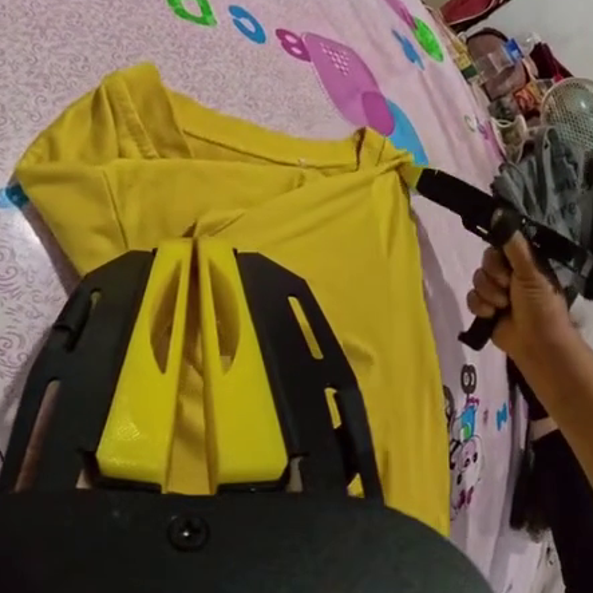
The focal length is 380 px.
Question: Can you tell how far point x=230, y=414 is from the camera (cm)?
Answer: The camera is 7.4 centimeters from point x=230, y=414.

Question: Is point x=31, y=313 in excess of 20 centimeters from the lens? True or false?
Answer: false

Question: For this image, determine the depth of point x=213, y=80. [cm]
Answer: About 21.9 centimeters from the camera.

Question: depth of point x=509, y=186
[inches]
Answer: 26.0 inches, roughly.

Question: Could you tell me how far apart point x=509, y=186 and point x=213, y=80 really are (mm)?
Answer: About 642 millimeters apart.

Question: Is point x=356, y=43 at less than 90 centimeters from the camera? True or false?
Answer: true

